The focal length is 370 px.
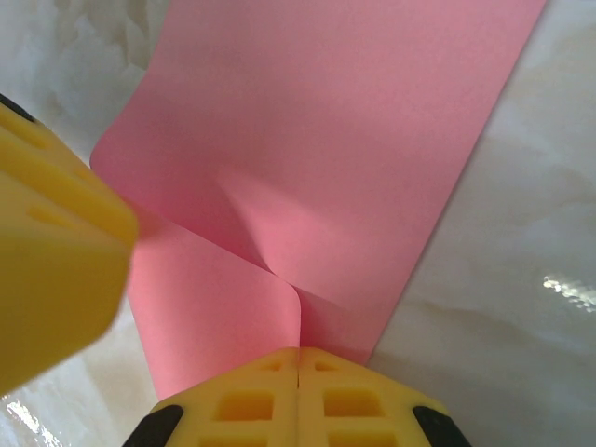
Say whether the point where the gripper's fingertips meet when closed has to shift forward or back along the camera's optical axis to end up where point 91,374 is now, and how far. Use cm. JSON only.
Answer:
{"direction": "forward", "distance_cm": 3.2}

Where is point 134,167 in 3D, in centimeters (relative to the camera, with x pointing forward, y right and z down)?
(11.3, -5.1, -1.9)

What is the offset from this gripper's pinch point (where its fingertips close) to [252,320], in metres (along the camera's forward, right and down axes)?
(0.005, -0.013, -0.010)

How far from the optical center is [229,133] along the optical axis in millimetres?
100

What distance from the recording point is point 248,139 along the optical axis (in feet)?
0.320

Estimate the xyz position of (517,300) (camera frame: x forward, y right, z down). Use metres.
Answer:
(0.074, 0.045, 0.015)

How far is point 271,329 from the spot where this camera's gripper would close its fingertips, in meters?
0.012

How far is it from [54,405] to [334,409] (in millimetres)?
119

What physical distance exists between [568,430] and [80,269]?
0.303 feet

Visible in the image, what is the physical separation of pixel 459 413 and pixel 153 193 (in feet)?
0.326

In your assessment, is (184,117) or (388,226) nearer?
(388,226)

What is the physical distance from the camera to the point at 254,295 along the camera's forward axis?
3.86 inches

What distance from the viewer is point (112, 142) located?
0.385ft

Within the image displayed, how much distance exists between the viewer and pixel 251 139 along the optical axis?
0.097 metres

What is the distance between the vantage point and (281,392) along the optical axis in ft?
0.222

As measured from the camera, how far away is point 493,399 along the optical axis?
0.076 metres

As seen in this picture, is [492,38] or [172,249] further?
[172,249]

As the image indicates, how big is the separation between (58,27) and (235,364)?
0.425ft

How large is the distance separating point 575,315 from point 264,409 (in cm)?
6.3

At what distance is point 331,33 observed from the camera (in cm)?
8.7

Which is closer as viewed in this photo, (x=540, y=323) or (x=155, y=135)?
(x=540, y=323)

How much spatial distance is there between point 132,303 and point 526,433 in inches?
4.31

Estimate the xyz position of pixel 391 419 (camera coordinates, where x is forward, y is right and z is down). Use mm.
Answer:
(59, 15, 31)

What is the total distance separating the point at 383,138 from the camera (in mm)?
84

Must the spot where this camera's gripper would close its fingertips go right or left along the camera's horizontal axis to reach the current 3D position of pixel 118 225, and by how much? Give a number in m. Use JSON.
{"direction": "left", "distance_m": 0.033}
